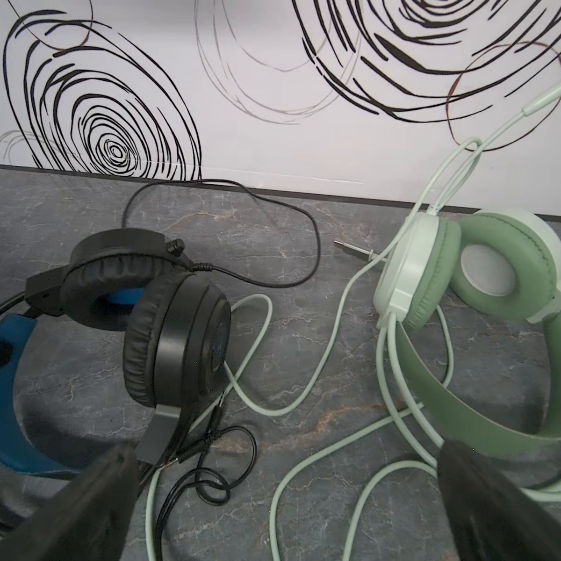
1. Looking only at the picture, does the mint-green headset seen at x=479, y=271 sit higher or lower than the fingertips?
higher
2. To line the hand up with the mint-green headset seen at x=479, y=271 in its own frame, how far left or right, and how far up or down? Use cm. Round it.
19 cm right; 5 cm down
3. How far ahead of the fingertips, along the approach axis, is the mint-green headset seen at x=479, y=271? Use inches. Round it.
8 in
